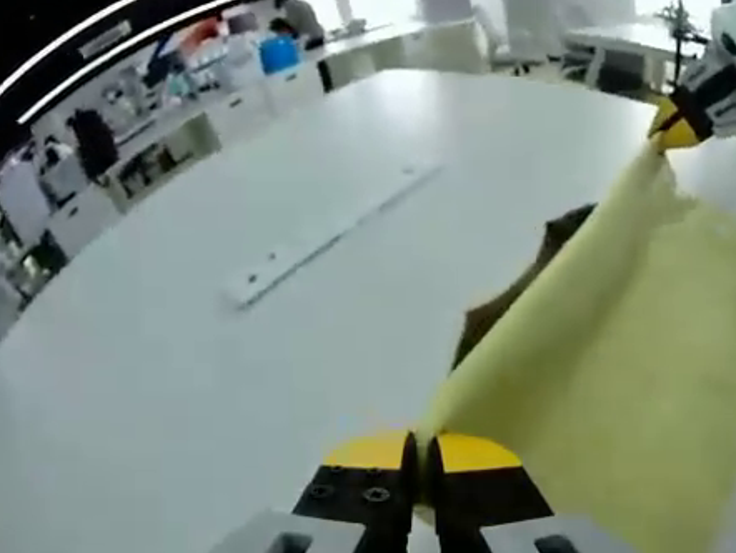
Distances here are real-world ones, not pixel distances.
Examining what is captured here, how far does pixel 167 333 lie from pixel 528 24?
4778mm

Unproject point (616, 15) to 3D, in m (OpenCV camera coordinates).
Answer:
(2.648, -3.026, 2.411)

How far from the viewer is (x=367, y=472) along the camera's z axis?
0.082 metres

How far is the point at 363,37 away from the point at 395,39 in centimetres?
55.8

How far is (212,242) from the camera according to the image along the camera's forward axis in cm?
44.0

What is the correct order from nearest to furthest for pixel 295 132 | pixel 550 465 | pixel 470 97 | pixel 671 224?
pixel 550 465 < pixel 671 224 < pixel 470 97 < pixel 295 132

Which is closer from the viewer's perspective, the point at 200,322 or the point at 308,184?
the point at 200,322

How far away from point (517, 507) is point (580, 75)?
8.542 feet

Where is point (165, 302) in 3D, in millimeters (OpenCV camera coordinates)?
(-243, 29, 372)

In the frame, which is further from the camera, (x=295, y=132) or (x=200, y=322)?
(x=295, y=132)

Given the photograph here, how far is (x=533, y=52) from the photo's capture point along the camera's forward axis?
2714 millimetres

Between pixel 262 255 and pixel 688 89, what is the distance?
464mm

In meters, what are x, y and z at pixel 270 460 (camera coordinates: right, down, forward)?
(-0.067, 0.118, 0.204)

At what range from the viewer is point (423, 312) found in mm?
261

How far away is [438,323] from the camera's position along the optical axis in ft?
0.817

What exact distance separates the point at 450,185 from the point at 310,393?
27.1 cm

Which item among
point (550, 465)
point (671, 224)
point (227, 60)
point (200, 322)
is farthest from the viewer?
point (227, 60)

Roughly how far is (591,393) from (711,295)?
0.466 ft

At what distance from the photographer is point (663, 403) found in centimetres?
13.5

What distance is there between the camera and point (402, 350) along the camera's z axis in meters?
0.241

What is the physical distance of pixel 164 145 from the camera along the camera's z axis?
3.934 m

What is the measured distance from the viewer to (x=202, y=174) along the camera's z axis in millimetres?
695
